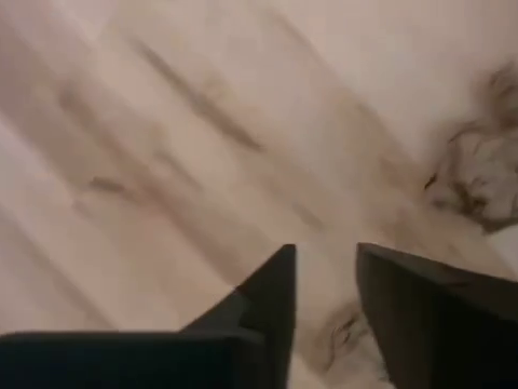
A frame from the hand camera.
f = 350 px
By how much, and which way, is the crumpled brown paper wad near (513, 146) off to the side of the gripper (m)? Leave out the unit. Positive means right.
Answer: 0.109
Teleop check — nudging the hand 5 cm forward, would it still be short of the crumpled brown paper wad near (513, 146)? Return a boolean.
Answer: True
